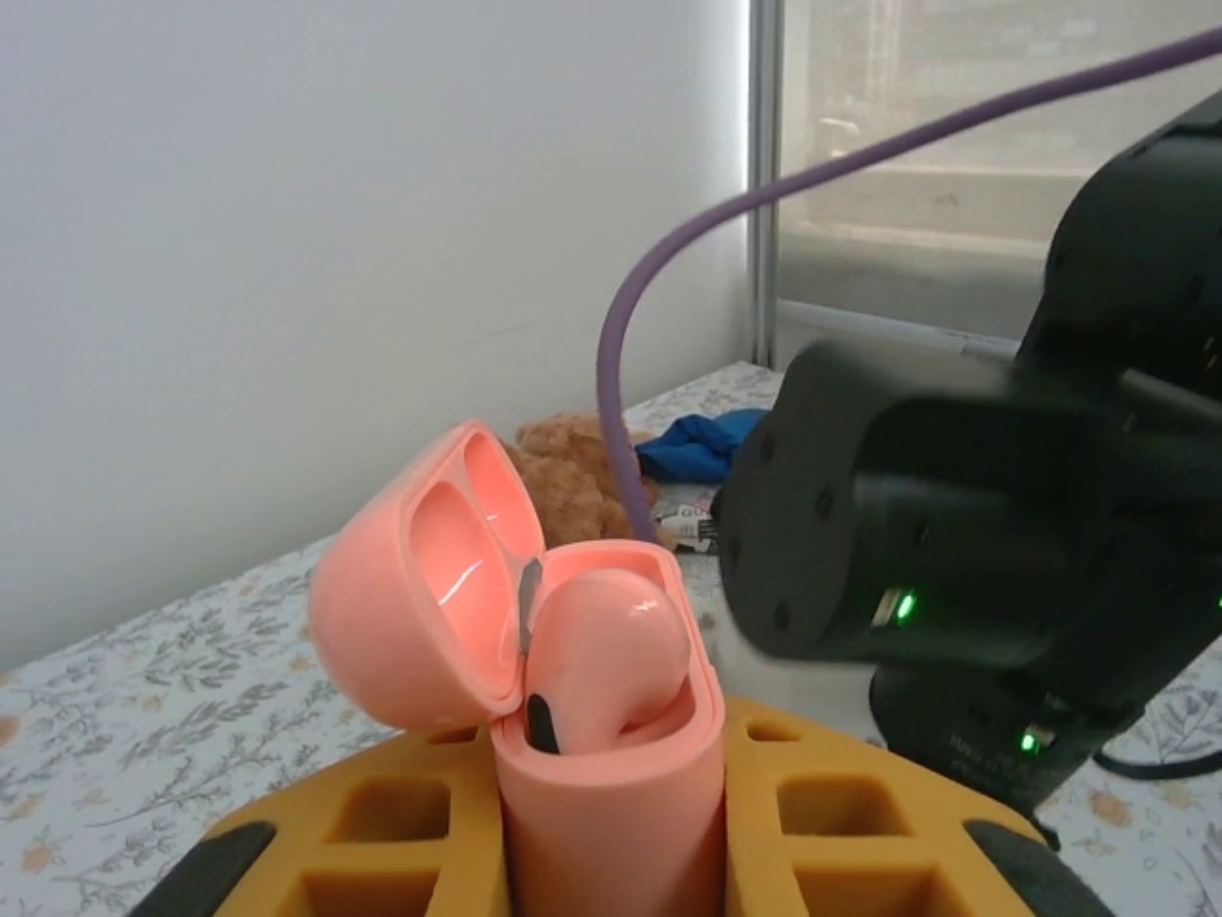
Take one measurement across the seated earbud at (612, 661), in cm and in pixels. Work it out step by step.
True size ≈ 1.5 cm
Edges: (527, 661), (688, 661)
Apparent size = 688 - 527 = 161 px
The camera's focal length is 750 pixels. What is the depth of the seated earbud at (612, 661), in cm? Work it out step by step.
Distance from the camera = focal length × true size / apparent size = 750 × 1.5 / 161 = 7.0 cm
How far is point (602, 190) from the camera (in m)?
0.852
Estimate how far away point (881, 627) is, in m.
0.146
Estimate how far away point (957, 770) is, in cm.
20.9
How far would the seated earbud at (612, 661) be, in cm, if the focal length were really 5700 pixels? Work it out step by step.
Distance from the camera = focal length × true size / apparent size = 5700 × 1.5 / 161 = 53.1 cm
